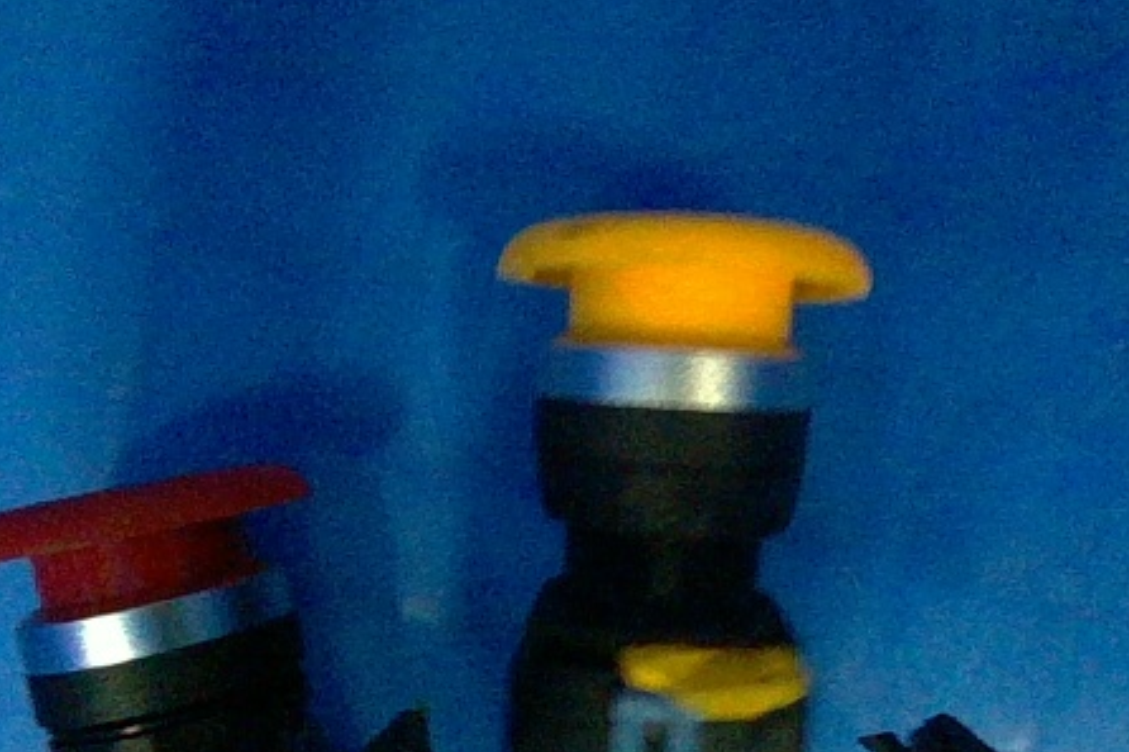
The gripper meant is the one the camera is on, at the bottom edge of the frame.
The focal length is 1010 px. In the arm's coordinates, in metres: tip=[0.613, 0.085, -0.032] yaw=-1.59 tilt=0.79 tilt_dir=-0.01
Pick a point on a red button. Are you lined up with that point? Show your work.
Red button: pixel (140, 634)
Spot straight below the gripper: (669, 746)
Offset right in the picture: about -0.057 m
Offset up in the picture: about 0.011 m
Picture right, in the arm's axes = (cos(yaw), sin(yaw)) = (cos(-1.59), sin(-1.59)) = (-0.019, -1.000)
Picture up, in the arm's axes = (-sin(yaw), cos(yaw)) = (1.000, -0.019)
Move = offset right * picture right + offset up * picture up = -0.057 * (-0.019, -1.000) + 0.011 * (1.000, -0.019) = (0.012, 0.057) m
Goal = tip + move = (0.613, 0.085) + (0.012, 0.057) = (0.625, 0.142) m
Length of the move = sqrt(0.012^2 + 0.057^2) = 0.058 m
Lined up (within 0.02 m)? 0.058 >= 0.02, so no
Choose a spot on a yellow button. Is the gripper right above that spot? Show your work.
Yellow button: pixel (656, 634)
Spot straight below the gripper: (669, 746)
Offset right in the picture: about -0.001 m
Offset up in the picture: about 0.011 m
Picture right, in the arm's axes = (cos(yaw), sin(yaw)) = (cos(-1.59), sin(-1.59)) = (-0.019, -1.000)
Picture up, in the arm's axes = (-sin(yaw), cos(yaw)) = (1.000, -0.019)
Move = offset right * picture right + offset up * picture up = -0.001 * (-0.019, -1.000) + 0.011 * (1.000, -0.019) = (0.011, 0.001) m
Goal = tip + move = (0.613, 0.085) + (0.011, 0.001) = (0.624, 0.086) m
Length of the move = sqrt(0.011^2 + 0.001^2) = 0.011 m
Lined up (within 0.02 m)? 0.011 < 0.02, so yes
